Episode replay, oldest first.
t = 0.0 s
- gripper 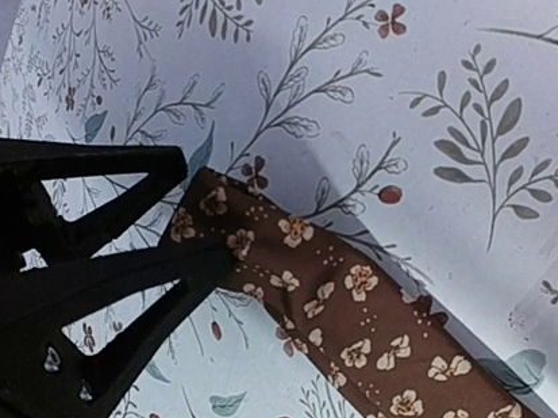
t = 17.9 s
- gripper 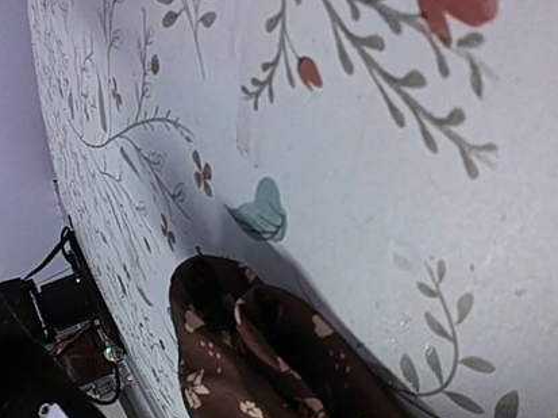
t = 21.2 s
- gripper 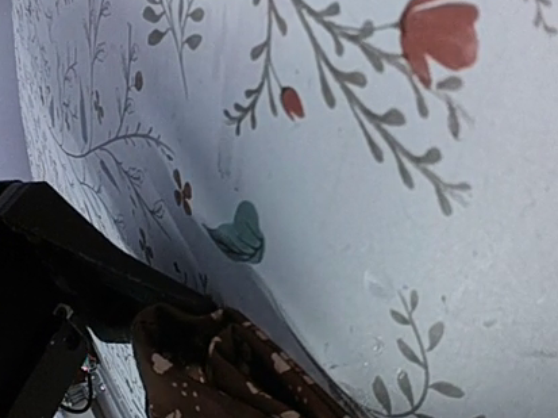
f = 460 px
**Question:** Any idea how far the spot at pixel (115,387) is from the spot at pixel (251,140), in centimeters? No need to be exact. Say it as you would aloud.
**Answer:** Forty-one centimetres

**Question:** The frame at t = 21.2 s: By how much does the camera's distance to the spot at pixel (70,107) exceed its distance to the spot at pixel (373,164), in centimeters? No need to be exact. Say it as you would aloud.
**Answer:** Seventeen centimetres

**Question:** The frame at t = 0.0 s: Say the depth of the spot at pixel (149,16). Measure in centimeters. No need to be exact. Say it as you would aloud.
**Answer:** Twenty-three centimetres

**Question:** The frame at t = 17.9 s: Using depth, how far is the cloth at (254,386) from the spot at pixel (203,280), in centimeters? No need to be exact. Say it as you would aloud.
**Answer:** Three centimetres

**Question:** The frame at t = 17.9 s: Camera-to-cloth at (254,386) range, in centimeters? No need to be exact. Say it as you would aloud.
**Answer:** Nine centimetres

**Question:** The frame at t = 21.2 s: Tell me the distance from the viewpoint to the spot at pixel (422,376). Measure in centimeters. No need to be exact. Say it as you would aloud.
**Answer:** Seven centimetres

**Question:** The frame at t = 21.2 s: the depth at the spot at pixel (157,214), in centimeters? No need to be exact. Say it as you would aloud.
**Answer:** Fifteen centimetres

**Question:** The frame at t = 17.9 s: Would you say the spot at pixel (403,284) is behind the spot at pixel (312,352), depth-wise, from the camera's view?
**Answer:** No

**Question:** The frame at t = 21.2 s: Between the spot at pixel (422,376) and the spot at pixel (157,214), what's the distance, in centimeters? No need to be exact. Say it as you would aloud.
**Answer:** Ten centimetres

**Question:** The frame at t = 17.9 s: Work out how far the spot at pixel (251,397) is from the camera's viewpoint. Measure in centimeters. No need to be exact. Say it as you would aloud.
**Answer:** Nine centimetres

